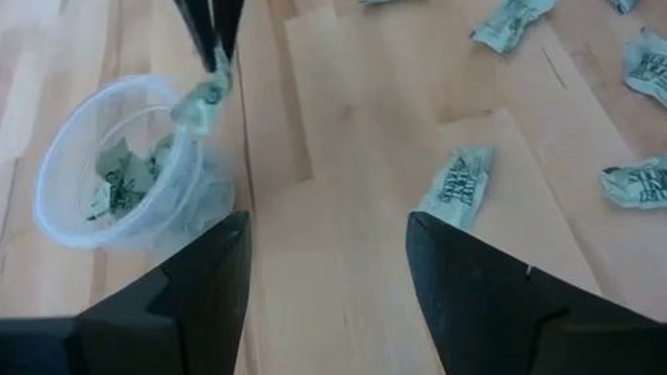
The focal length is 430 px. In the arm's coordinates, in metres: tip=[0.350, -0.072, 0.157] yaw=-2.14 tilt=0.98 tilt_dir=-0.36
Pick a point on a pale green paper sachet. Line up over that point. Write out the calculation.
Pale green paper sachet: pixel (659, 66)
Spot straight below the gripper: (394, 344)
Gap right in the picture ≈ 0.170 m
Gap up in the picture ≈ 0.134 m
Picture right, in the arm's axes = (cos(yaw), sin(yaw)) = (cos(-2.14), sin(-2.14)) = (-0.539, -0.842)
Picture up, in the arm's axes = (-sin(yaw), cos(yaw)) = (0.842, -0.539)
Move = gap right * picture right + gap up * picture up = 0.170 * (-0.539, -0.842) + 0.134 * (0.842, -0.539) = (0.021, -0.215) m
New position = tip + move = (0.350, -0.072) + (0.021, -0.215) = (0.371, -0.287) m
Length of the move = sqrt(0.021^2 + (-0.215)^2) = 0.216 m
Lined up before moving (within 0.02 m)? 0.216 >= 0.02, so no
